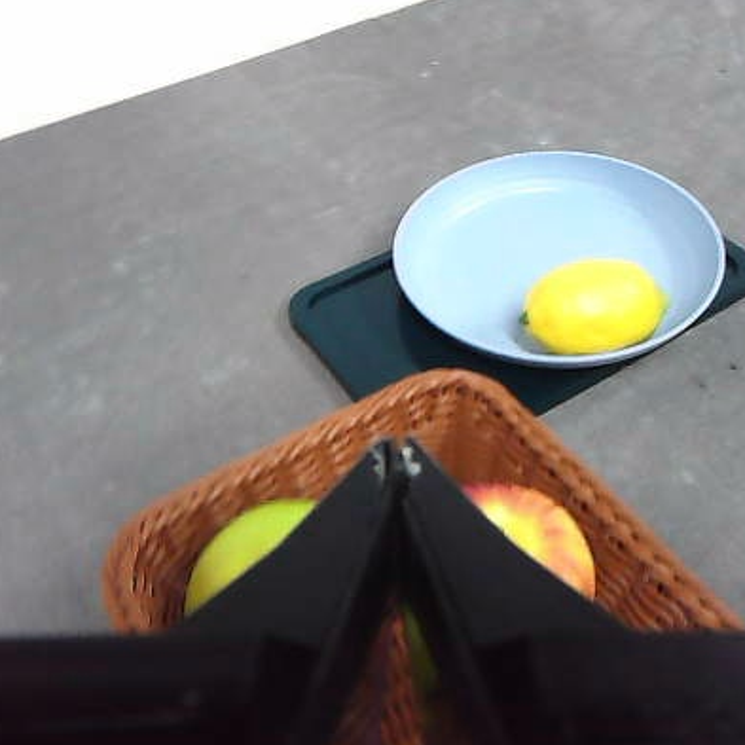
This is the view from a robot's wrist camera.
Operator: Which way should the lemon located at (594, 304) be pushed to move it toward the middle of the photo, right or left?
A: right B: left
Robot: B
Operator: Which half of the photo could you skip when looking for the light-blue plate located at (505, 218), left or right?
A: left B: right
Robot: A
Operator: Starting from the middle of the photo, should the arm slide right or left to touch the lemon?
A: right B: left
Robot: A
